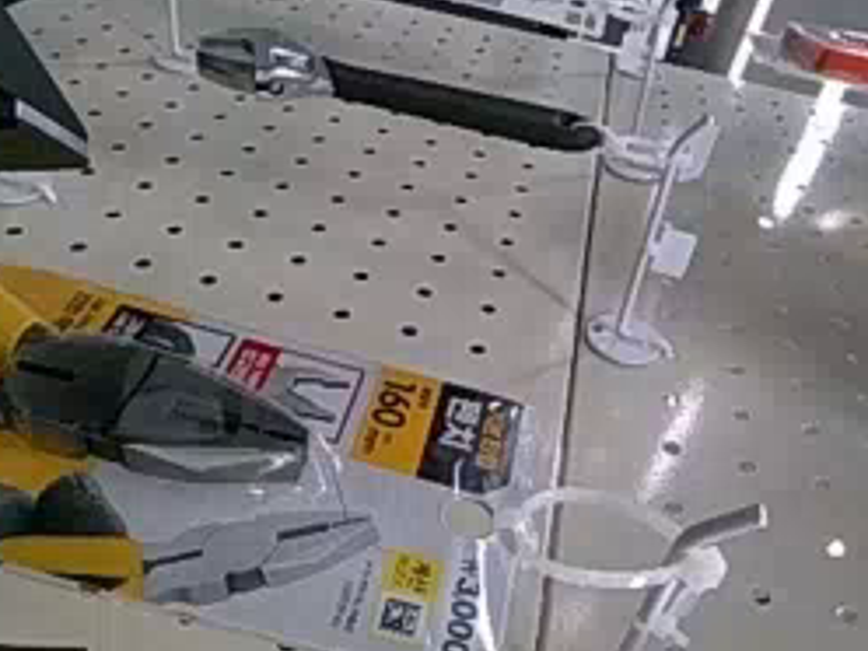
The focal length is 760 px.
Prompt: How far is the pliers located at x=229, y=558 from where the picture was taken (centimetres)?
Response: 13.9

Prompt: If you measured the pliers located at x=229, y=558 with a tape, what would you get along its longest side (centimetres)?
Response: 4.2

